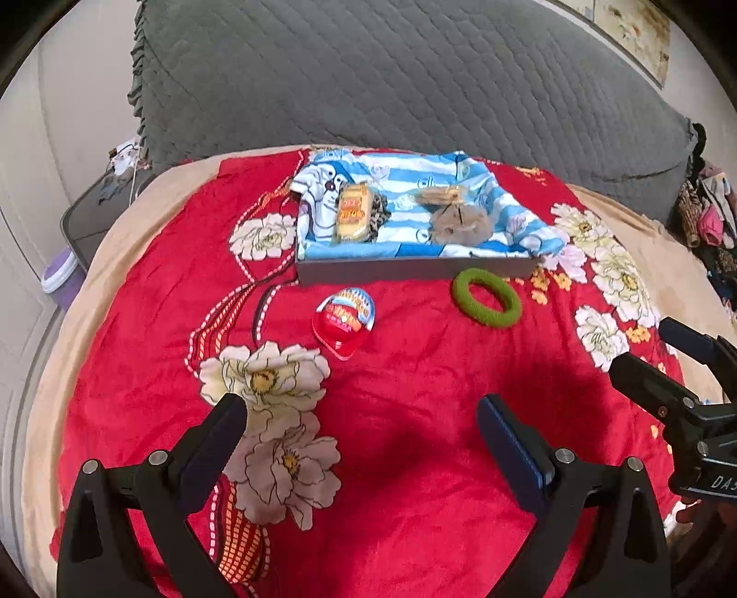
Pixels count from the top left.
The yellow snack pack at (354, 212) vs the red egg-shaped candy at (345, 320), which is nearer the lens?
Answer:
the red egg-shaped candy
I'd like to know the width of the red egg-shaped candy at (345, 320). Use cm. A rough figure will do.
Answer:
6 centimeters
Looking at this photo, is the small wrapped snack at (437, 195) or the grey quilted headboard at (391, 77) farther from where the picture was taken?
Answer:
the grey quilted headboard
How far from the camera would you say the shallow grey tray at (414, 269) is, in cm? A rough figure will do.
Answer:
31 centimeters
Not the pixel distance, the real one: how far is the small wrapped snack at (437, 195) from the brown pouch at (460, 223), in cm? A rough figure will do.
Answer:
6 centimeters
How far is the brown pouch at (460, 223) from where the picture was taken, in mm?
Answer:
339 millimeters
